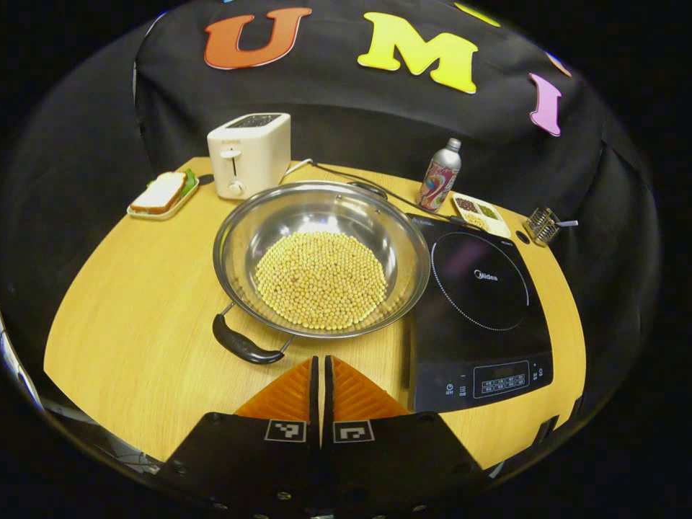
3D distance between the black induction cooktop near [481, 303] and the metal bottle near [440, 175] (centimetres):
29.7
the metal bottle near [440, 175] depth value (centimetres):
41.1
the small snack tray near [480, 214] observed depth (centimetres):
48.4
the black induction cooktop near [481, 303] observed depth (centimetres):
25.8
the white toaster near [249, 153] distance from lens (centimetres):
31.9
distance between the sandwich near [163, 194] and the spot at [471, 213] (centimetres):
66.2
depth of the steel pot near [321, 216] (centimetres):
34.9
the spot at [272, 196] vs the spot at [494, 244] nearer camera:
spot at [272, 196]
